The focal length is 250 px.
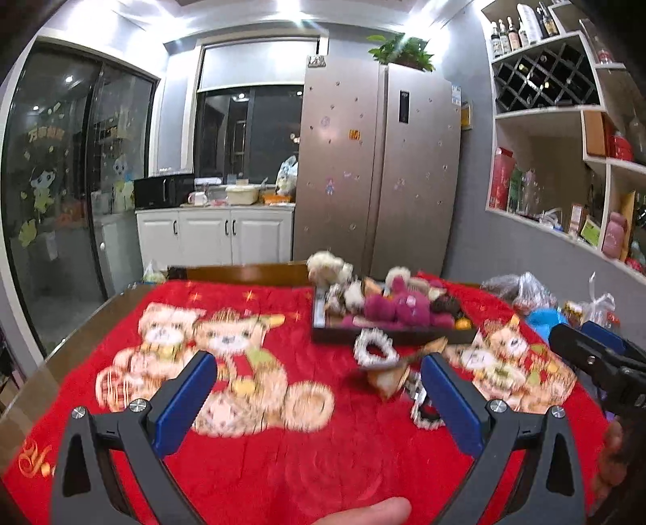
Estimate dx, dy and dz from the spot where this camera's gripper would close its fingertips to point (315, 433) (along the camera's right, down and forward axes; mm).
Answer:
(-3, 144, 118)

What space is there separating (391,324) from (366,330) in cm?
5.6

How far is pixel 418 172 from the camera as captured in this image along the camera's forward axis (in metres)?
1.170

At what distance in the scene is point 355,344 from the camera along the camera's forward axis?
1.255 feet

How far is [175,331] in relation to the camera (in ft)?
1.269

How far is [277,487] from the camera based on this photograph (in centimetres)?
17.8

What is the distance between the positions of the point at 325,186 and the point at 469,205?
2.667ft

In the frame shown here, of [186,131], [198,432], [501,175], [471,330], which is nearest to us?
[198,432]

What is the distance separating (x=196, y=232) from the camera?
1.691 metres

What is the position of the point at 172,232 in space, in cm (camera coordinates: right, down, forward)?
(-113.4, -36.1, 167.5)

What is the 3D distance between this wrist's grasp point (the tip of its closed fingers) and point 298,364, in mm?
246

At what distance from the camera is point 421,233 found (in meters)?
1.304

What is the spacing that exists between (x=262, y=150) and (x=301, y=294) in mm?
1801

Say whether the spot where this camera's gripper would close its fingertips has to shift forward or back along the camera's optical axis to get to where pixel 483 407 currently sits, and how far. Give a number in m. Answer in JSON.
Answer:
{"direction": "back", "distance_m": 0.067}

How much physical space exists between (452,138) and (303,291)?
4.081 ft

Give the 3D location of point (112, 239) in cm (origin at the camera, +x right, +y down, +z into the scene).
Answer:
(-168.0, -32.2, 149.3)

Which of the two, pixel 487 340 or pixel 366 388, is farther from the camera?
pixel 487 340

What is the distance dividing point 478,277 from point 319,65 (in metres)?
1.391

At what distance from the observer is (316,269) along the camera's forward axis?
0.500 metres

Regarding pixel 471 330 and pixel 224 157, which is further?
pixel 224 157

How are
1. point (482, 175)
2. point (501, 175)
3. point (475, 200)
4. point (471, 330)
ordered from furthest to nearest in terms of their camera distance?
point (475, 200)
point (482, 175)
point (501, 175)
point (471, 330)

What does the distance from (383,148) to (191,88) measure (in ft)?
6.040

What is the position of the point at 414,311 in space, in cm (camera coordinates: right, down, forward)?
(17.1, 5.7, 41.3)

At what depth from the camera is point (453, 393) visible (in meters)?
0.078

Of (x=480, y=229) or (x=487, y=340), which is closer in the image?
(x=487, y=340)

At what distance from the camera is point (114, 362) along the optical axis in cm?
28.2

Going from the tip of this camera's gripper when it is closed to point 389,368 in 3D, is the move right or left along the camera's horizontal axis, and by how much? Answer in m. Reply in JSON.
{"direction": "right", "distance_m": 0.096}
